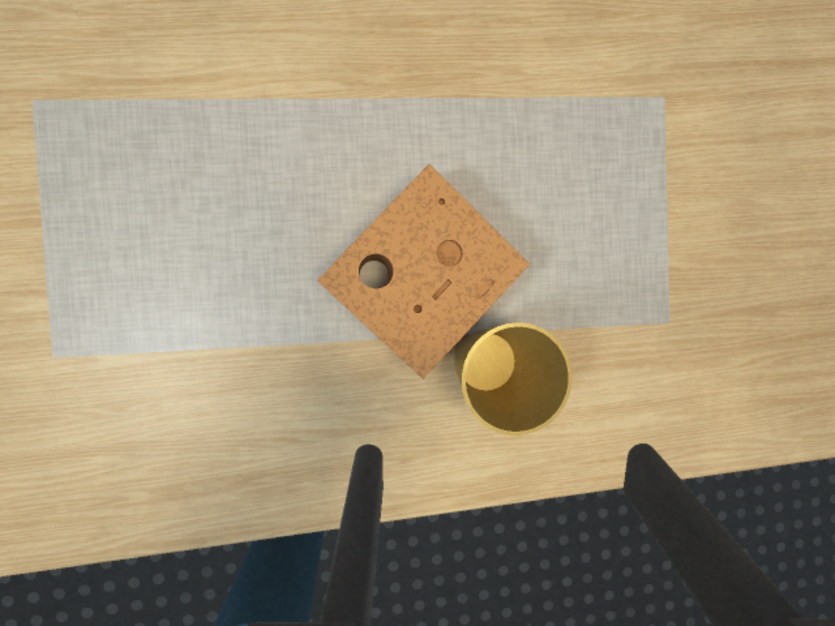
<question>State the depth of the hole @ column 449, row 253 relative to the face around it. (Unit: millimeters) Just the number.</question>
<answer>9</answer>
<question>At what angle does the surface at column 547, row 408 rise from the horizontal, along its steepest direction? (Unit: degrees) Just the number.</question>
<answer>82</answer>
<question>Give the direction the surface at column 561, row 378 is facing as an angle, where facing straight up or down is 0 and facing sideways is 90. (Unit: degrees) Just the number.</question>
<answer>81</answer>
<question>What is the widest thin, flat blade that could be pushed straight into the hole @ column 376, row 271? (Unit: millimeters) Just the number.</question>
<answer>26</answer>
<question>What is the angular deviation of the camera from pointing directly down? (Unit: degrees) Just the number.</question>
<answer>7</answer>
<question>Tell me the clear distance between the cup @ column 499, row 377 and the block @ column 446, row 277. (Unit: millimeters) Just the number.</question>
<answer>9</answer>
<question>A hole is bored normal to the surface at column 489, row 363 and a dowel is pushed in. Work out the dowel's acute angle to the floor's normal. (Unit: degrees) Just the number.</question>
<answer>0</answer>
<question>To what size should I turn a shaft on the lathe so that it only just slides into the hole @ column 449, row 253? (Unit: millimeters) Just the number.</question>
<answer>20</answer>
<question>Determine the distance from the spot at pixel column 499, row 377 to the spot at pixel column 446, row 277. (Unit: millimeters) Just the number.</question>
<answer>133</answer>
